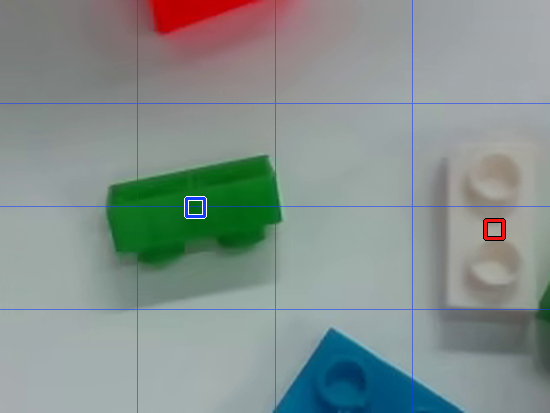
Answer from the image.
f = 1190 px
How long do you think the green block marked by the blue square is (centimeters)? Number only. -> 3.1
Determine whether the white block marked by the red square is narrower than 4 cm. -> Yes.
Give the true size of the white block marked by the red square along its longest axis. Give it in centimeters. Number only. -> 3.3
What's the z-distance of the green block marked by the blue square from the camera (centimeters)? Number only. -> 21.9
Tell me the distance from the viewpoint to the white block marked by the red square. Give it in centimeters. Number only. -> 21.8
